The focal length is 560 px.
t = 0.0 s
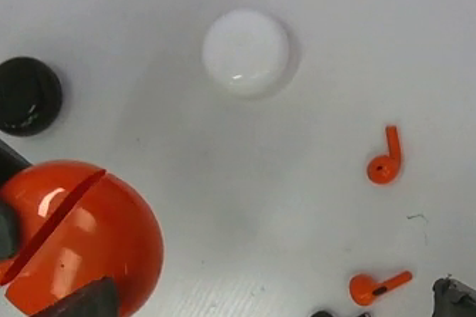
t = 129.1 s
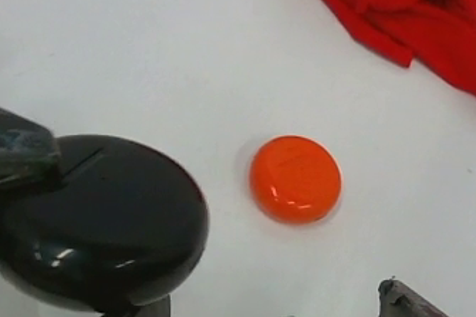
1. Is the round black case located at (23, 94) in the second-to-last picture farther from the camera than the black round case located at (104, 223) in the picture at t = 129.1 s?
yes
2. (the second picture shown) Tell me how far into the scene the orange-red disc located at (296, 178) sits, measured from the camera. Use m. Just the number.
0.282
